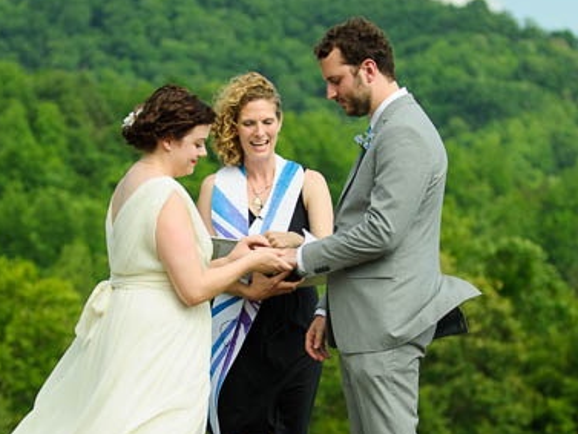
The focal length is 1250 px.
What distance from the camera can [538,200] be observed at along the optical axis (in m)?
79.1

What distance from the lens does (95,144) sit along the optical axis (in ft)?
254

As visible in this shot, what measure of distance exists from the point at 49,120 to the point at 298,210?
236 ft

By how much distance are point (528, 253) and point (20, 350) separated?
76.8 ft

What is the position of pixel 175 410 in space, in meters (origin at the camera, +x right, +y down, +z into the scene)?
(-0.59, 1.01, 6.50)

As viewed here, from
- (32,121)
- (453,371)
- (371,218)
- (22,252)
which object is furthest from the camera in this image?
(32,121)

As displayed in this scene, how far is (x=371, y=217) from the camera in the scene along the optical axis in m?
6.25

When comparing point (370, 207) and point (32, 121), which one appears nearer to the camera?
point (370, 207)

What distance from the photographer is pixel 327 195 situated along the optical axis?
7.11m

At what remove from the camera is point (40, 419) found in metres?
6.64

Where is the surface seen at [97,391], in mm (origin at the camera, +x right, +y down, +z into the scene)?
(-999, 910, 6463)

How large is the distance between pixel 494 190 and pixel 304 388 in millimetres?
73515

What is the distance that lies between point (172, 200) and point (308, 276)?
82cm

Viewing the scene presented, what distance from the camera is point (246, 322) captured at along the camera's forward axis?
709 centimetres

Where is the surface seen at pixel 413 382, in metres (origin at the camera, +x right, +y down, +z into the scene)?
(0.64, 0.85, 6.43)

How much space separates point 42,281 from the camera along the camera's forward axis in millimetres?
55754

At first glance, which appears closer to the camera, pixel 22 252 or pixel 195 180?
pixel 195 180

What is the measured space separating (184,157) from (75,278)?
57.0 m

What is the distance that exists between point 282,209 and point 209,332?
89cm

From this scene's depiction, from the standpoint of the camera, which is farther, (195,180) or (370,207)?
(195,180)

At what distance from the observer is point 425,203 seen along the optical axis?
643 cm

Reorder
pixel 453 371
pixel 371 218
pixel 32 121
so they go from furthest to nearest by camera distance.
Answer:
pixel 32 121 > pixel 453 371 > pixel 371 218

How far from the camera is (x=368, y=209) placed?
6342 mm
